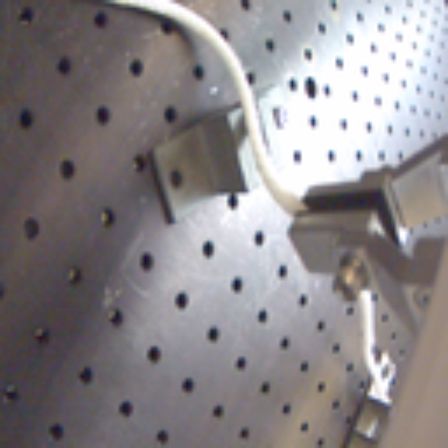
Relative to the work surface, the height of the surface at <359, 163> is 0.0 cm.
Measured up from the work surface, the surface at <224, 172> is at 1.5 cm.
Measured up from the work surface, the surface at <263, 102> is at 2.8 cm.
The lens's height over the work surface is 16.0 cm.
